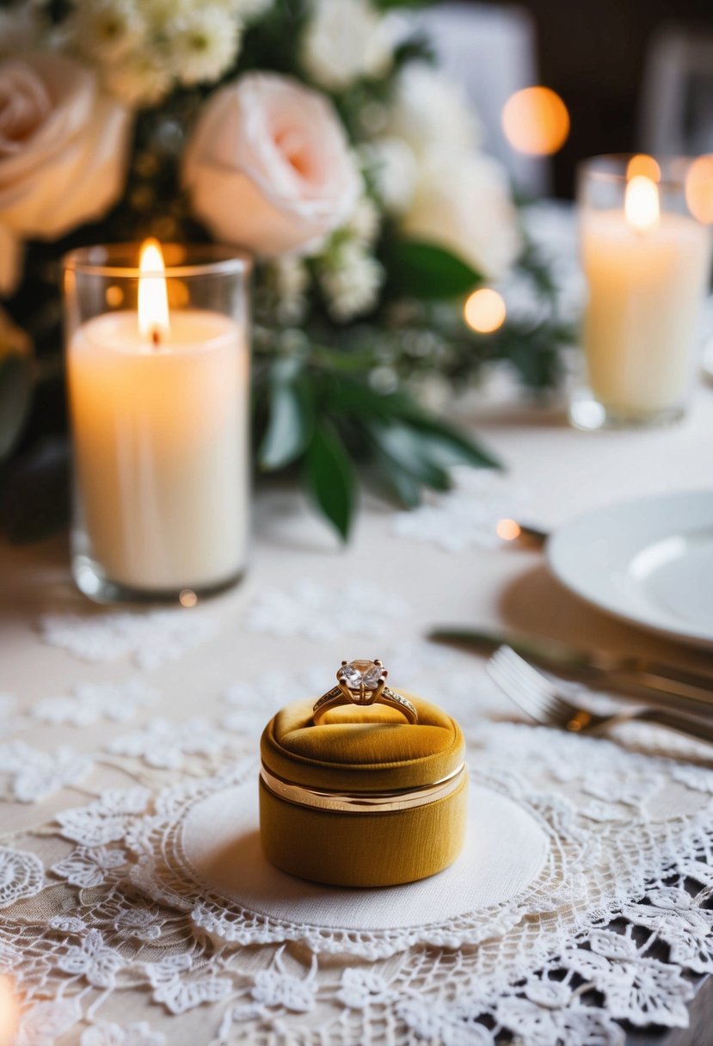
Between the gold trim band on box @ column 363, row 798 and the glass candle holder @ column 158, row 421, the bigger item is the glass candle holder.
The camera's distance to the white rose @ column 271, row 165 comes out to 26.0 inches.
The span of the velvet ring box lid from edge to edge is 2.1 inches.
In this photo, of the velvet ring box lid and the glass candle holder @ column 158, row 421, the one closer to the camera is the velvet ring box lid.
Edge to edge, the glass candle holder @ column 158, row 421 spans 2.4 inches.
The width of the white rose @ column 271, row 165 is 2.7 inches.
